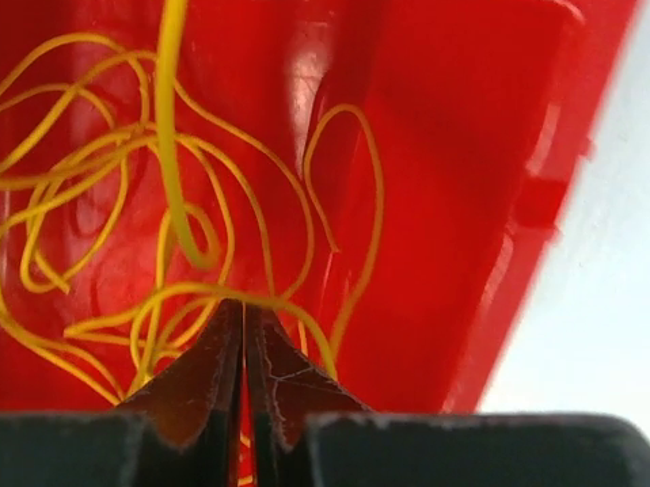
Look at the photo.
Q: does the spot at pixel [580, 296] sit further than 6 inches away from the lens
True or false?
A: true
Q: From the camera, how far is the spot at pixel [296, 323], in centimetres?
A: roughly 17.4 centimetres
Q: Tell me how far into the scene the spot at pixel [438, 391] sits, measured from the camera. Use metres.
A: roughly 0.107 metres
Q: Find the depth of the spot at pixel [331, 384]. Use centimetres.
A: roughly 9.1 centimetres
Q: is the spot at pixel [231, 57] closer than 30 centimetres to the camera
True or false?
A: true
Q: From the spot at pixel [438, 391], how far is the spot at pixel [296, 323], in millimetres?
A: roughly 72 millimetres
